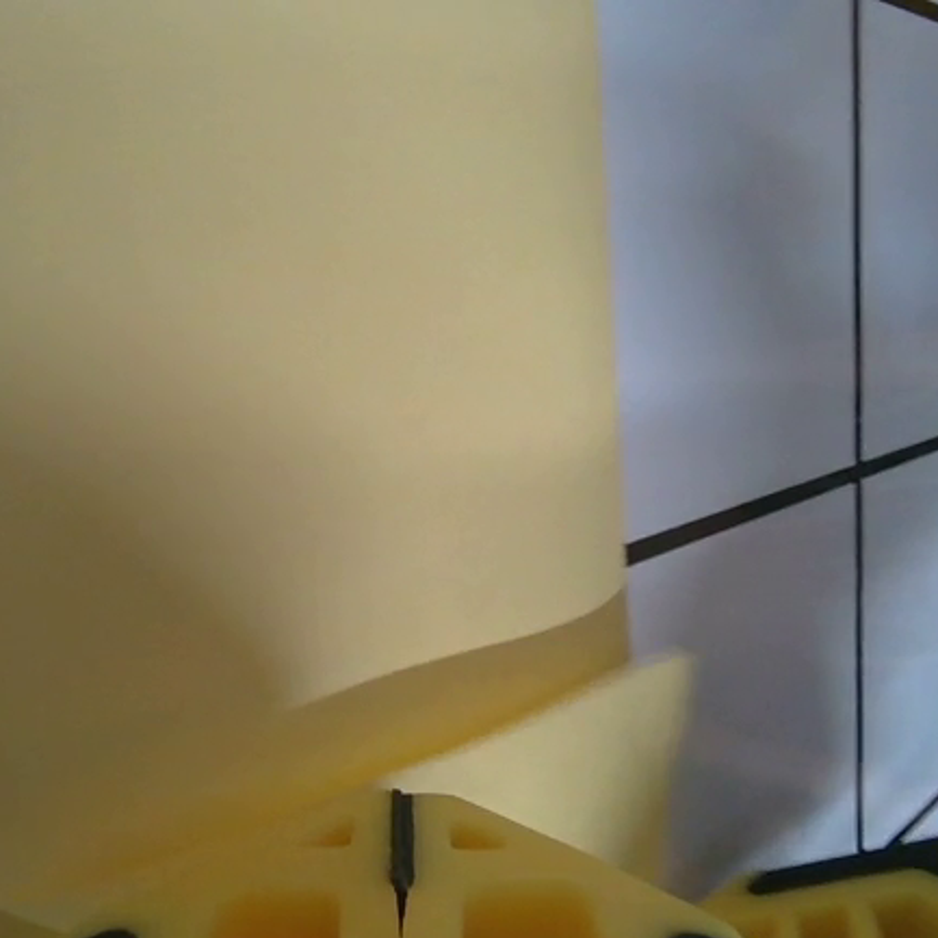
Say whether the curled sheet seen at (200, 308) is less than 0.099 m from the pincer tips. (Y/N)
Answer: Y
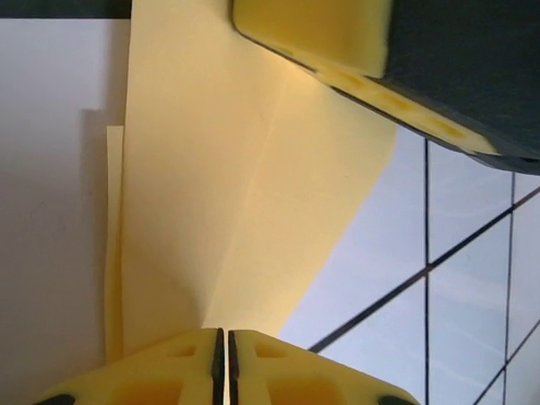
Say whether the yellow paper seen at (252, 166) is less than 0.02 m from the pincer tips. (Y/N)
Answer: N
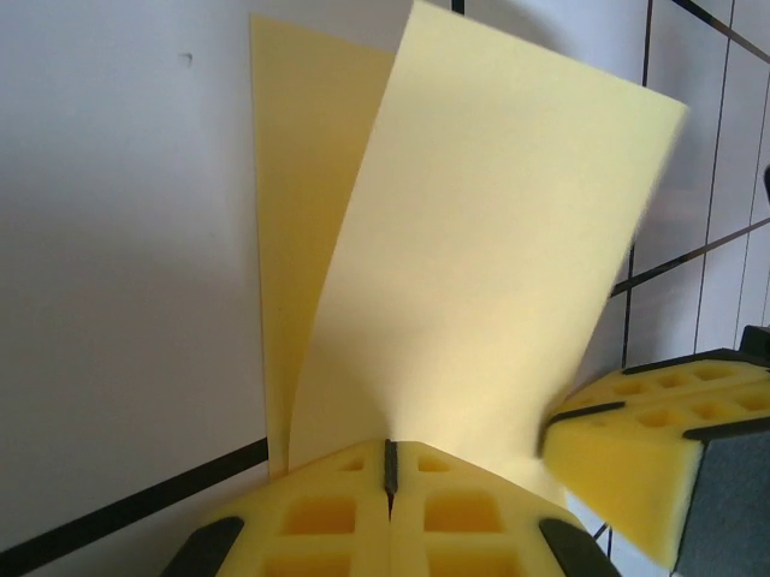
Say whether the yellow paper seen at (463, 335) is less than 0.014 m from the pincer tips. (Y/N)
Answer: N
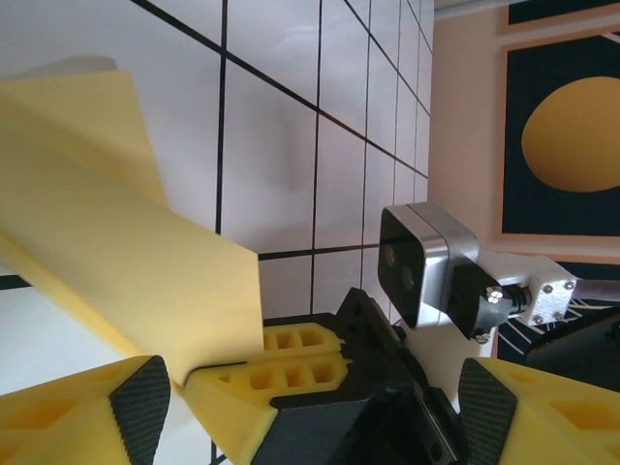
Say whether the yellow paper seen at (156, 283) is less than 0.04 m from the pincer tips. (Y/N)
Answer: N
